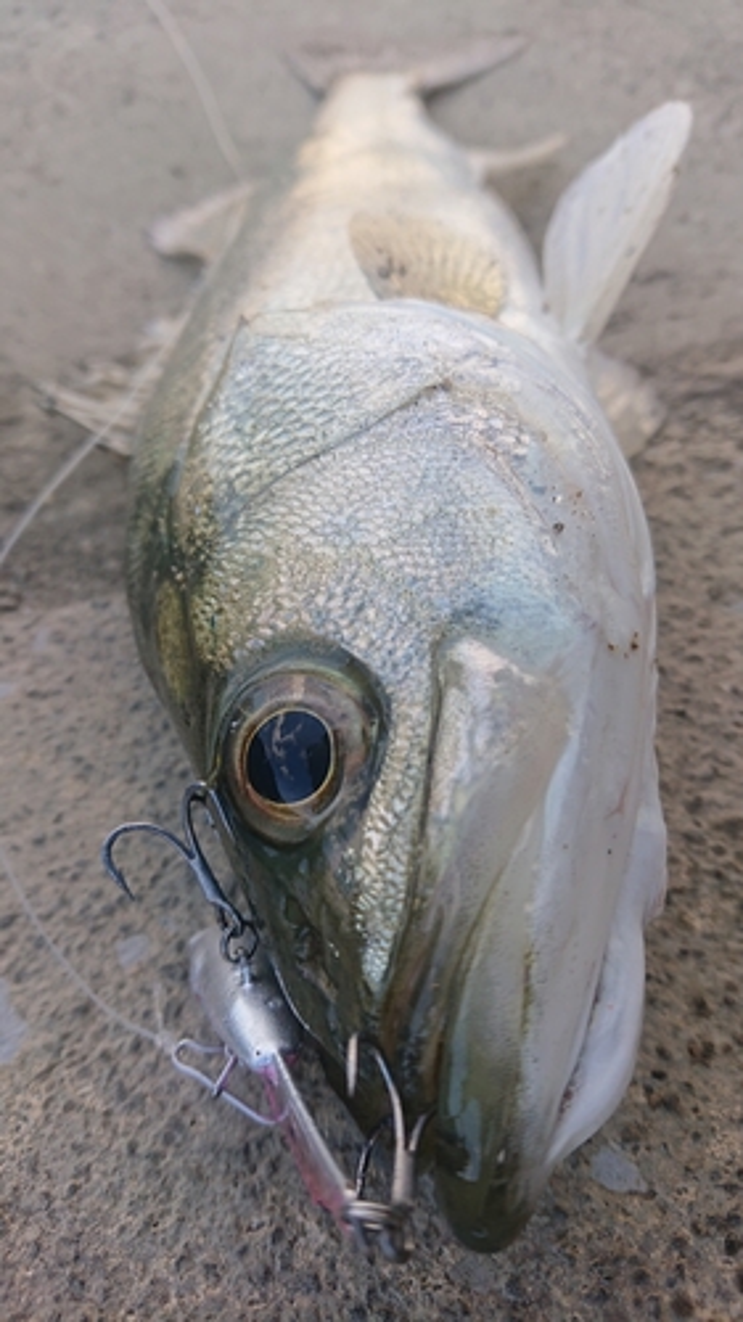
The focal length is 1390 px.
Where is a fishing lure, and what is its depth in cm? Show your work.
Pixel: (273, 1053)
Edge pixels: (141, 826), (400, 1259)
Apparent span = sqrt((400 - 141)**2 + (1259 - 826)**2) = 505 px
Real span ~ 7.0 cm
Distance from the camera = focal length * real span / apparent span = 1390 * 7.0 / 505 = 19.3 cm
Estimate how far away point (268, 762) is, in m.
0.179
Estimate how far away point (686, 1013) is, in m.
0.209
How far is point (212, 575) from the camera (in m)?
0.198
